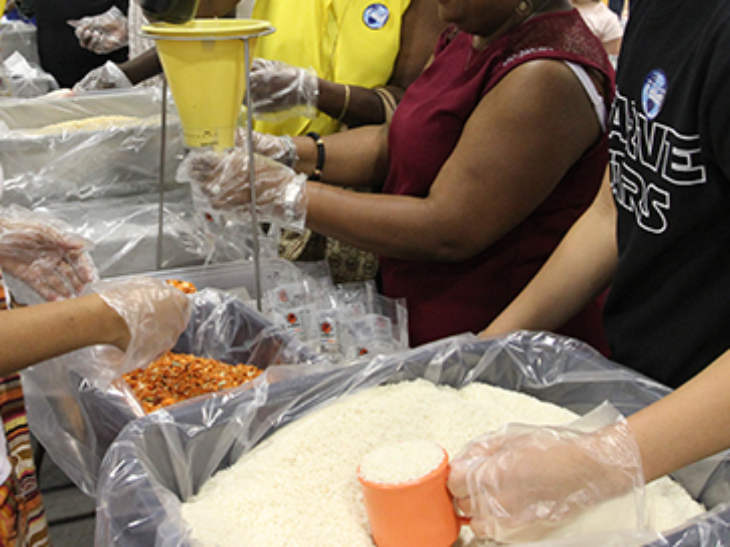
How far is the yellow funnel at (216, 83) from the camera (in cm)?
140.7
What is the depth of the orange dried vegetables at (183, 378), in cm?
135.0
